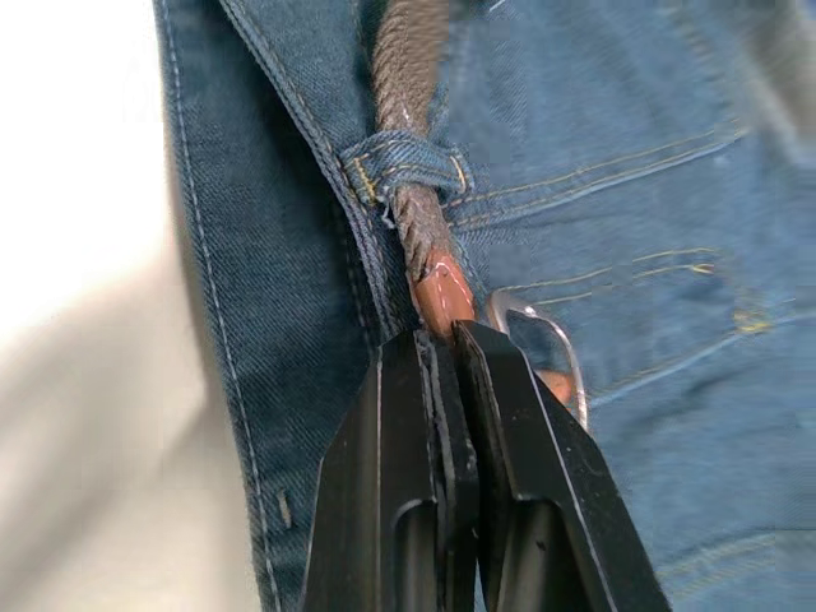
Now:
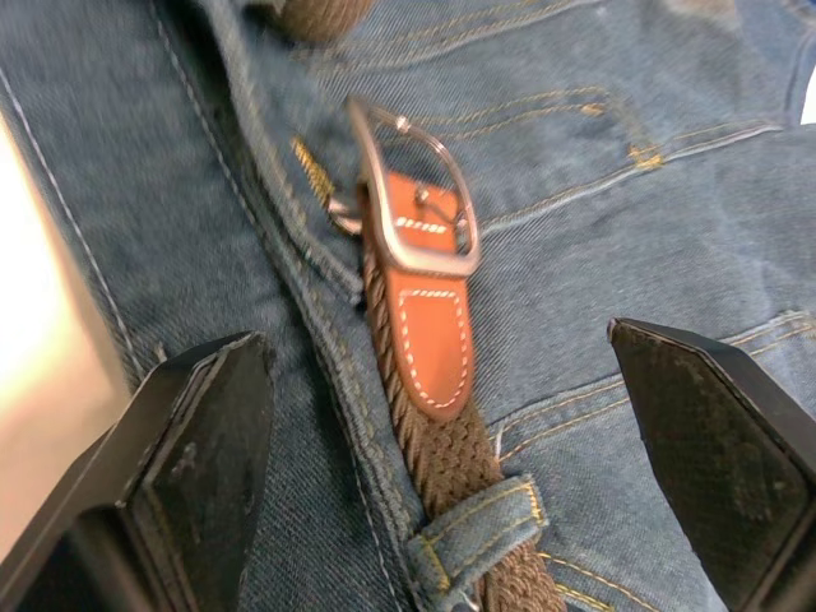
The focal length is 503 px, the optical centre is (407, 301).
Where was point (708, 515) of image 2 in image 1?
on the gripper
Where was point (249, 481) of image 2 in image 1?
on the gripper
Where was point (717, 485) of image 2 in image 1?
on the gripper
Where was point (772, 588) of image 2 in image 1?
on the gripper
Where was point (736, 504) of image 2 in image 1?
on the gripper
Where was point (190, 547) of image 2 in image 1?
on the gripper
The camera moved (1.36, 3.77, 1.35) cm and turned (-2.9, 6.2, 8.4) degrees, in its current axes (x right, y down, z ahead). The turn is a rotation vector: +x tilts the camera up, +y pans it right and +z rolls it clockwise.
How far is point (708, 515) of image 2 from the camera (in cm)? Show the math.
Match in image 1: it moves with the camera, so can't triangulate
Estimated depth ≈ 7.2 cm
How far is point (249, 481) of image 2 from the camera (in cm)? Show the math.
Match in image 1: it moves with the camera, so can't triangulate
Estimated depth ≈ 8.0 cm
